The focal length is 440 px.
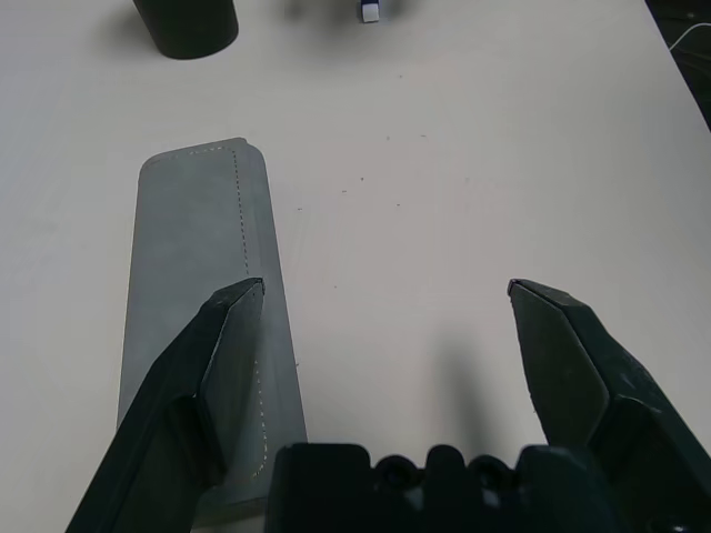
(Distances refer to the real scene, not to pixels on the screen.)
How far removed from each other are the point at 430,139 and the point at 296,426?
0.164 m

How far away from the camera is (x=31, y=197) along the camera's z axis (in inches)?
9.16

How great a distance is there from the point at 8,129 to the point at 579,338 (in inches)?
13.16

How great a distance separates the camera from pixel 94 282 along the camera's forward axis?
0.644 feet

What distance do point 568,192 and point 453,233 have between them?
0.060 m

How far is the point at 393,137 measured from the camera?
0.238m

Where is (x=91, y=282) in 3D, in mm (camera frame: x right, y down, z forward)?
(-121, 8, 196)

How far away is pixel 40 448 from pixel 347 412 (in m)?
0.111

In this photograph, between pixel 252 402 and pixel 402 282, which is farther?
pixel 402 282

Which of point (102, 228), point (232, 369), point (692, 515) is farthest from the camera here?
point (102, 228)

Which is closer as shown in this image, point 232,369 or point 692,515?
point 692,515

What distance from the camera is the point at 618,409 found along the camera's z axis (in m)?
0.075

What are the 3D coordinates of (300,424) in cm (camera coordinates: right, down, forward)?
(-1.9, 5.2, 14.1)

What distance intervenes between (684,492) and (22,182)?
0.996ft

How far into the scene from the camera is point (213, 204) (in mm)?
184

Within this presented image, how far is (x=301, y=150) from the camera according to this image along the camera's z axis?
0.780ft

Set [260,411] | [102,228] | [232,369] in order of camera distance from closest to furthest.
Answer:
[232,369] < [260,411] < [102,228]

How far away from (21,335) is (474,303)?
190 mm

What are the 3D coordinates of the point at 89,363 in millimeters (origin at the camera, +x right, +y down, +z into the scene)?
(-107, 39, 173)

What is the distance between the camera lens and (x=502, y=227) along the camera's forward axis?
197mm

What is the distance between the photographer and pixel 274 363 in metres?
0.148

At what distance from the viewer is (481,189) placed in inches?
8.30

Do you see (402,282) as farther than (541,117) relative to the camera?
No
